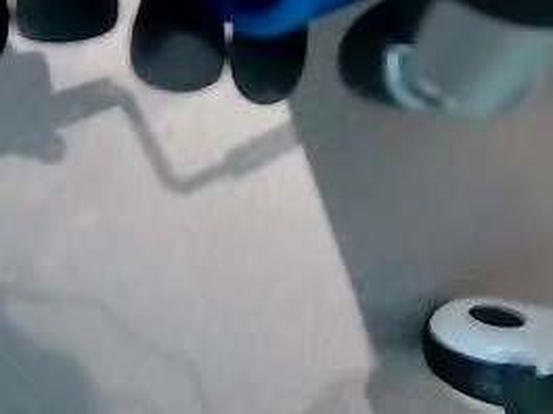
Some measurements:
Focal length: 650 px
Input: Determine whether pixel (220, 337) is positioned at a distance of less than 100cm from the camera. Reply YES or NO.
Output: YES
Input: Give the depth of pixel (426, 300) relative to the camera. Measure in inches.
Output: 28.1in
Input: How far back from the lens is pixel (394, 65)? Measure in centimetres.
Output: 9.6cm
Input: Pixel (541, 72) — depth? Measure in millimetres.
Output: 93mm
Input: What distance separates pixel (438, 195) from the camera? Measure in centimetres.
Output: 71.5cm
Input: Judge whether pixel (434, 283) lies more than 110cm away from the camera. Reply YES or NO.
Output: NO
